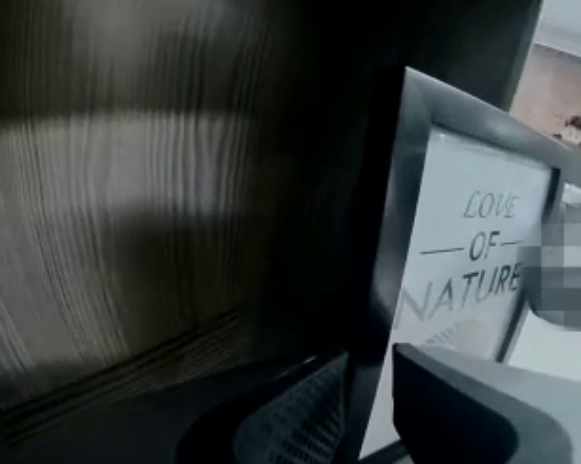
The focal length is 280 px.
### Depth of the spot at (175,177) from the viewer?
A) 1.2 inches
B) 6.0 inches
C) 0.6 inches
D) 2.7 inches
B)

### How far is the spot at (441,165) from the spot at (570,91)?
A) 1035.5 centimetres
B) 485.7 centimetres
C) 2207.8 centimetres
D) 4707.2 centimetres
B)

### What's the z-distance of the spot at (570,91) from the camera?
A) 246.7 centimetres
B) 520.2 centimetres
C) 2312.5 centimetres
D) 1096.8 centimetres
A)

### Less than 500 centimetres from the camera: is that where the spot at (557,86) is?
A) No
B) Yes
B)

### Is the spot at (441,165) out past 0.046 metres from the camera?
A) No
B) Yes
B)

